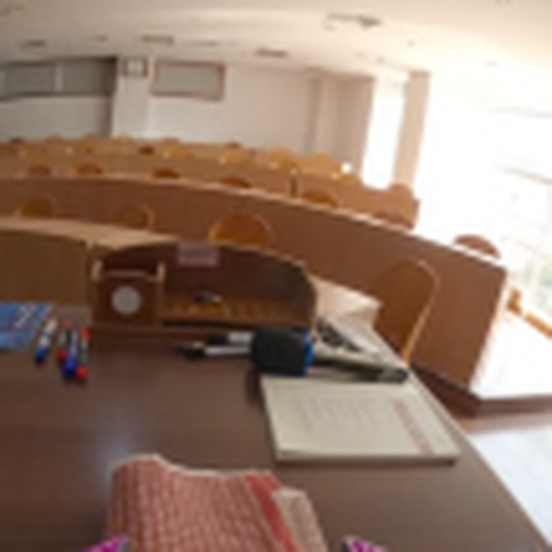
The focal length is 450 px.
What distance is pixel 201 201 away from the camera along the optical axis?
123.41 inches

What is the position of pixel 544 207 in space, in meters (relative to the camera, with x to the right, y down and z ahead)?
(2.845, -0.895, 4.118)

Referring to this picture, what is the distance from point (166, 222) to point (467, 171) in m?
3.81

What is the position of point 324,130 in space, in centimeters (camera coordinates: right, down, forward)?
(79.6, -238.5, 695.2)

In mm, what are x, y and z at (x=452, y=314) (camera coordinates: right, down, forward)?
(1064, 189, 2556)

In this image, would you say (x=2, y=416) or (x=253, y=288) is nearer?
(x=2, y=416)

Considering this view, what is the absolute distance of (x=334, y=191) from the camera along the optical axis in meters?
3.99

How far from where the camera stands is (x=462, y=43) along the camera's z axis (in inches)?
126.62

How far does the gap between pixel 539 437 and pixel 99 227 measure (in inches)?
118.45

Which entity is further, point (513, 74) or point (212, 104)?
point (212, 104)

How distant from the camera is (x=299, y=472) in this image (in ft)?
1.54

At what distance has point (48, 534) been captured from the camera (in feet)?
1.05

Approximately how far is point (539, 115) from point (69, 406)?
17.121 feet

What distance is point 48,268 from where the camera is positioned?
2.08 meters

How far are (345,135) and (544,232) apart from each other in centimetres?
350.0

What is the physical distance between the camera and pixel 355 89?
21.026ft

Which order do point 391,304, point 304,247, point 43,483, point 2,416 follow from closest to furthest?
point 43,483 < point 2,416 < point 391,304 < point 304,247

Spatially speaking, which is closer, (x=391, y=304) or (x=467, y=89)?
(x=391, y=304)

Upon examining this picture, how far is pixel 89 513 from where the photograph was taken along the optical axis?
357mm

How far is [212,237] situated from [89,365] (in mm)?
2153

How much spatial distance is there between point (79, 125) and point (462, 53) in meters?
5.40

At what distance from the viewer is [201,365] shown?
0.67 metres

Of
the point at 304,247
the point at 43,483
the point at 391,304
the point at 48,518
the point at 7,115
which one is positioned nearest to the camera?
the point at 48,518
